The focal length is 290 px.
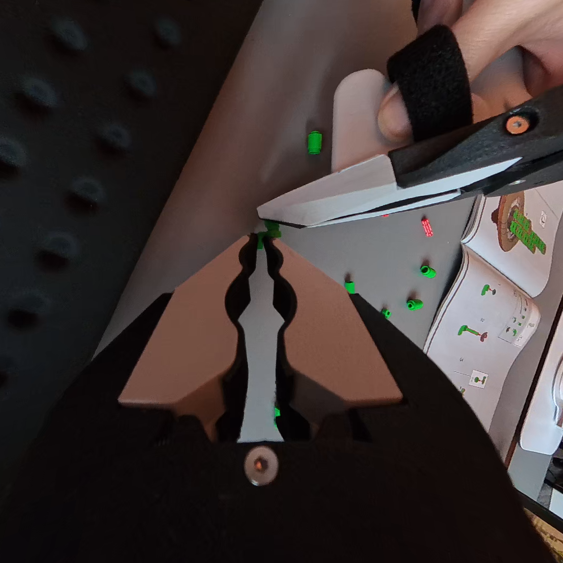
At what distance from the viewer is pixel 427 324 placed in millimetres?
260

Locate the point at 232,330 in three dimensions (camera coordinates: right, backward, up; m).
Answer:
(-0.014, -0.082, -0.013)

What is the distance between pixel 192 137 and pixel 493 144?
0.109 m

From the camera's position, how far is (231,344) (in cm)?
7.8

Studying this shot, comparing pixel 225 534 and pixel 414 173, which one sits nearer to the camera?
pixel 225 534

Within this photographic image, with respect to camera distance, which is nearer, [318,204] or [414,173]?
[414,173]

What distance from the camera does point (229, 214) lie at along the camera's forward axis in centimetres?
14.8

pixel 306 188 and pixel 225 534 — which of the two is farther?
pixel 306 188

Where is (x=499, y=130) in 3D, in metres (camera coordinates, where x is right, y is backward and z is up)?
(0.068, -0.092, 0.048)

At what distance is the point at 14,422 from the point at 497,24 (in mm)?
213

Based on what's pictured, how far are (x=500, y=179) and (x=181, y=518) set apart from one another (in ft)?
0.538

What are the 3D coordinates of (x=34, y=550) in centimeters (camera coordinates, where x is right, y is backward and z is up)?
(-3.5, -4.2, -3.8)

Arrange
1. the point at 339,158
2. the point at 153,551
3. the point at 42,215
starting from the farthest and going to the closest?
the point at 339,158, the point at 42,215, the point at 153,551

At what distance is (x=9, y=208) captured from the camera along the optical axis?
8.6 centimetres

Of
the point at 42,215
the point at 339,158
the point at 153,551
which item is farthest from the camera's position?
the point at 339,158

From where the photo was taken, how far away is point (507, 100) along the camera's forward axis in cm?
11.9

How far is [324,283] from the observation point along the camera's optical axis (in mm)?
101

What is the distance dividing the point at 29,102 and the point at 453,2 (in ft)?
0.539

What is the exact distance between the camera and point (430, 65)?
101 millimetres

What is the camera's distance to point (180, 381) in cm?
6.9

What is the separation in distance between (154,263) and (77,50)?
0.269 ft

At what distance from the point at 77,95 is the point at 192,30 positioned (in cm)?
5.0

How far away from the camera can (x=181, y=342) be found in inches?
3.07
